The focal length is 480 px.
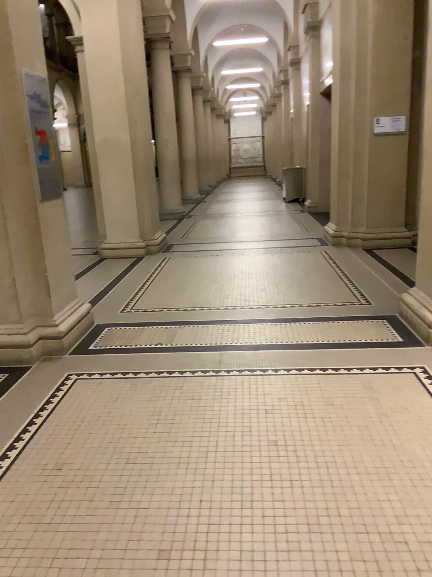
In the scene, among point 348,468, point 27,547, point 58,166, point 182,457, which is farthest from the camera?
point 58,166

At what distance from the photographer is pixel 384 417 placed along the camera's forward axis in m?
2.58

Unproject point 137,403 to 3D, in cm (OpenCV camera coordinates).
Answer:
(-47, 73, 289)

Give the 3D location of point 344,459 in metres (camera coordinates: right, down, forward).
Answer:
(0.61, 0.83, 2.24)

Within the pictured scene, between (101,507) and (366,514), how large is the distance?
109 centimetres

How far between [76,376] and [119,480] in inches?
49.0

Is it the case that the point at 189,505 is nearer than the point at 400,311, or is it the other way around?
the point at 189,505

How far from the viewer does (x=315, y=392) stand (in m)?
2.90

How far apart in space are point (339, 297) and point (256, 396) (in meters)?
2.07

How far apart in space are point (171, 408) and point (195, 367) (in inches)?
22.0

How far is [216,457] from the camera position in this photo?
232 centimetres

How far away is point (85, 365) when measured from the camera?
346 cm

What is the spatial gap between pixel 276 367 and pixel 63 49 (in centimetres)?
306

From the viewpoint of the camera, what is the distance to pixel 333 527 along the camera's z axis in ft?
6.04

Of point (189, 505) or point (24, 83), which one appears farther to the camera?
point (24, 83)

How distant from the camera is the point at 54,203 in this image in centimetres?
383

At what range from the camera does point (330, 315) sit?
422 cm

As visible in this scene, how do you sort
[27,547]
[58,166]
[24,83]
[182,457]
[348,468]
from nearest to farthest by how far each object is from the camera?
[27,547]
[348,468]
[182,457]
[24,83]
[58,166]

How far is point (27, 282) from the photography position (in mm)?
3598

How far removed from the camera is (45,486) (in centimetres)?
217

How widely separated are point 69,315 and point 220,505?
2447 millimetres

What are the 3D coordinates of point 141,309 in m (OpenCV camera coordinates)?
(-0.71, 0.26, 4.62)

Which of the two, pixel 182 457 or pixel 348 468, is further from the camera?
pixel 182 457
